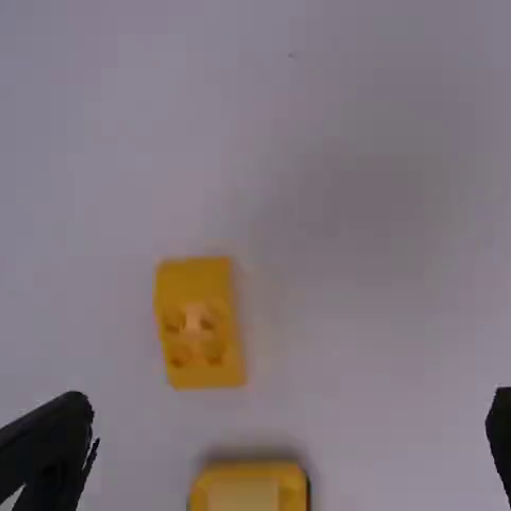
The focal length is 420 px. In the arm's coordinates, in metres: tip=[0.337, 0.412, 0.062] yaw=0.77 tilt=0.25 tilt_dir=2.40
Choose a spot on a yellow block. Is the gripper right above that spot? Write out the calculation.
Yellow block: pixel (199, 323)
Where the gripper would land: (296, 295)
Offset right in the picture ~ -0.040 m
Offset up in the picture ~ -0.007 m
Picture right, in the arm's axes = (cos(yaw), sin(yaw)) = (cos(0.77), sin(0.77)) = (0.718, 0.696)
Picture up, in the arm's axes = (-sin(yaw), cos(yaw)) = (-0.696, 0.718)
Move = offset right * picture right + offset up * picture up = -0.040 * (0.718, 0.696) + (-0.007) * (-0.696, 0.718) = (-0.024, -0.033) m
Goal = tip + move = (0.337, 0.412) + (-0.024, -0.033) = (0.313, 0.379) m
Distance to move = sqrt((-0.024)**2 + (-0.033)**2) = 0.041 m
Lined up (within 0.02 m)? 0.041 >= 0.02, so no
